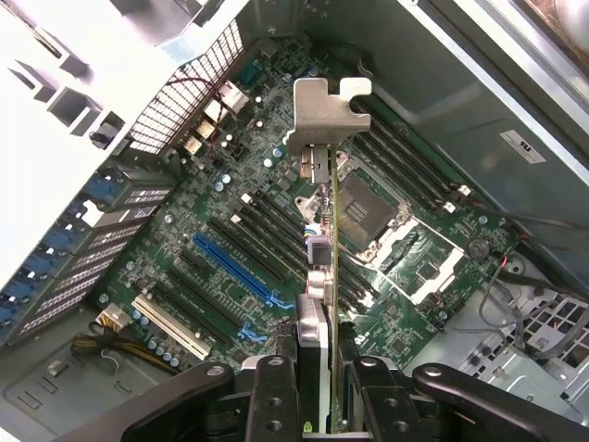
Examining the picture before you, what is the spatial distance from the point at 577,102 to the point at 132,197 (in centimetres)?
42.9

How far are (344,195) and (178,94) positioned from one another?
0.17m

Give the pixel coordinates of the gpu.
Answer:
(325, 231)

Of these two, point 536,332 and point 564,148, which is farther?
point 536,332

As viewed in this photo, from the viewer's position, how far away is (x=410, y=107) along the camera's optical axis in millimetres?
315

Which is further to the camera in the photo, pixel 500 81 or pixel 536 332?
pixel 536 332

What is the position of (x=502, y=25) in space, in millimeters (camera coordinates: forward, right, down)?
(359, 205, -193)

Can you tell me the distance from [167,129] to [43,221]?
116 millimetres

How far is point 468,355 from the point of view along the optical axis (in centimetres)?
37.6

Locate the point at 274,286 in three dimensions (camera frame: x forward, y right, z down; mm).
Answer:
(348, -19, 63)

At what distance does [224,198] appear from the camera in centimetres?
34.1

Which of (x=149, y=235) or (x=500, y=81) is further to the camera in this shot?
(x=149, y=235)

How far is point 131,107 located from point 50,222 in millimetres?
75

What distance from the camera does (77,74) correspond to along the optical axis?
338 millimetres

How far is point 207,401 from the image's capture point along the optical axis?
9.9 cm

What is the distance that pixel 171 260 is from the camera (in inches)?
13.57

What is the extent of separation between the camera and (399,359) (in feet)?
1.19

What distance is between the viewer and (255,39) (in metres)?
0.30
